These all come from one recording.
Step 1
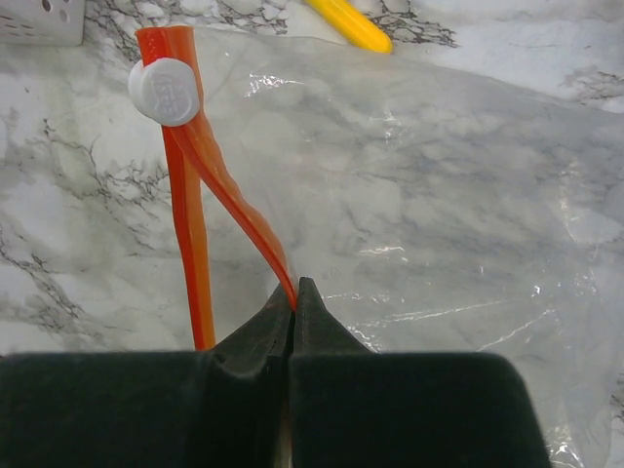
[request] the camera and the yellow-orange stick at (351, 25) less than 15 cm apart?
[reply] nope
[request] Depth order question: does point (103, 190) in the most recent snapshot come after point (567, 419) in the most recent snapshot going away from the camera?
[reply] yep
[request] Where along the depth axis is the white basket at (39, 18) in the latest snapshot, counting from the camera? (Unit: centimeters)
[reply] 27.0 cm
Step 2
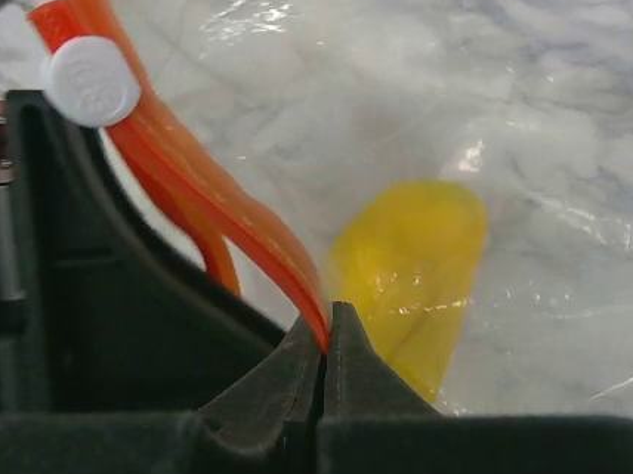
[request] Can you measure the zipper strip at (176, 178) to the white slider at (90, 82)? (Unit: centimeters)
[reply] 2.2 cm
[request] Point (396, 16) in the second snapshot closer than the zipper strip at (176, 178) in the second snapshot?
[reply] nope
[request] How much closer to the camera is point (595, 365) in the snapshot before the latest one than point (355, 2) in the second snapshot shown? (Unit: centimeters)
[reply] 5.1 cm
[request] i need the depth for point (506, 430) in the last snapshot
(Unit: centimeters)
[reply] 3.3 cm
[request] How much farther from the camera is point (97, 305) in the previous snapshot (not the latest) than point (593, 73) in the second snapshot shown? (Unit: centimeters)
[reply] 7.5 cm
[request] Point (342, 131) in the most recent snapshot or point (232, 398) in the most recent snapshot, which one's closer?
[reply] point (232, 398) in the most recent snapshot
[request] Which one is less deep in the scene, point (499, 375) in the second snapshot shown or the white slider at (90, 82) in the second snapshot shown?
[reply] the white slider at (90, 82) in the second snapshot shown
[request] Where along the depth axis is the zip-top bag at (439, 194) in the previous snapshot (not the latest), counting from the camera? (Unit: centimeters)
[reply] 26.7 cm
